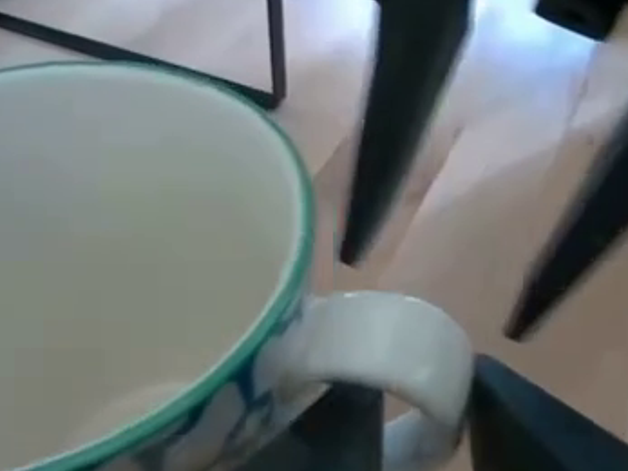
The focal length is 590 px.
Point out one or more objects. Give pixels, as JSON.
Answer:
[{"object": "white mug", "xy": [38, 269]}]

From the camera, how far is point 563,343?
0.194 metres

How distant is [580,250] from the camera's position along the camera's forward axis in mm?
110

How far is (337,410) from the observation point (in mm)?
79

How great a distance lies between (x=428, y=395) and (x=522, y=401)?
1.6 centimetres

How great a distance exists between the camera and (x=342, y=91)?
30.7cm

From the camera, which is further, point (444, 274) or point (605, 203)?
point (444, 274)

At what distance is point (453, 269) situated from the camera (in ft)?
0.722

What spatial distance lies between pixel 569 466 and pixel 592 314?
160 millimetres

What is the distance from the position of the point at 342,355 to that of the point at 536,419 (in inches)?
1.25

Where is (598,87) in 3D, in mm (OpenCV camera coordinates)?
(155, -80, 310)

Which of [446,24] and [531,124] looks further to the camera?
[531,124]

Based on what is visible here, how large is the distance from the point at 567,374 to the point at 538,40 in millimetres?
232

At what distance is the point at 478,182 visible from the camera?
0.837 feet

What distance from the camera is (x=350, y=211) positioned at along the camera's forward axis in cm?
12.6

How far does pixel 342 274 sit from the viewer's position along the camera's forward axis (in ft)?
0.717

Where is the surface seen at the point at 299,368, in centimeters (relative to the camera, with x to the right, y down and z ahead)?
(-0.2, 2.2, 9.6)

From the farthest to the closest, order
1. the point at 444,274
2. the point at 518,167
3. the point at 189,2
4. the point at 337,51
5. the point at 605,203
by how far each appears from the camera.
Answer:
1. the point at 189,2
2. the point at 337,51
3. the point at 518,167
4. the point at 444,274
5. the point at 605,203
